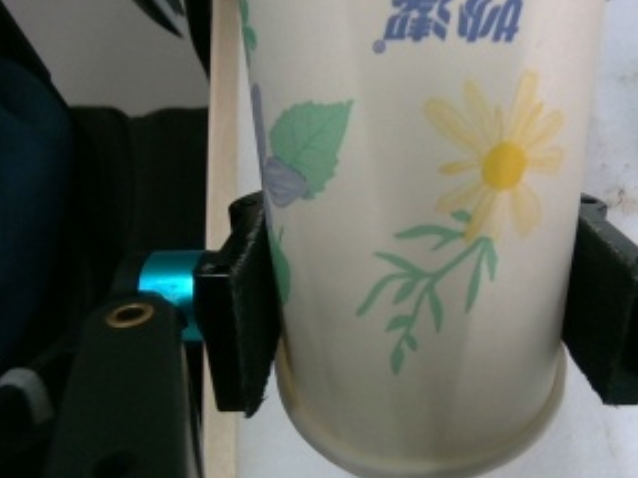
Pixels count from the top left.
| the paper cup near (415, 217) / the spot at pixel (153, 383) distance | 4 centimeters. |
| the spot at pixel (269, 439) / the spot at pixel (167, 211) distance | 20 centimeters. |
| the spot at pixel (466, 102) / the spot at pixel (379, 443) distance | 6 centimeters. |
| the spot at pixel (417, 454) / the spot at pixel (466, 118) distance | 6 centimeters. |
